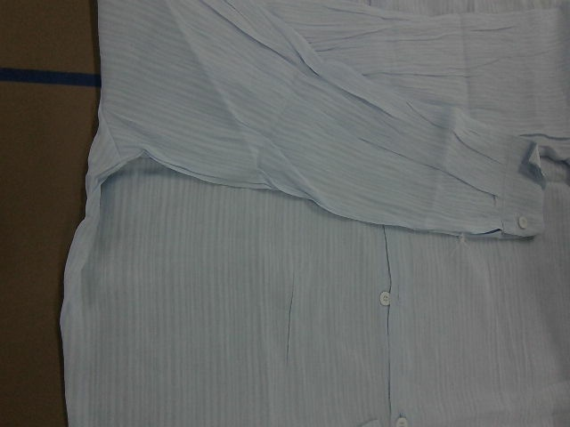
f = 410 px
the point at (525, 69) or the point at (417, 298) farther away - The point at (525, 69)
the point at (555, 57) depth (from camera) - 47.8cm
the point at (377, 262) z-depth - 37.4cm
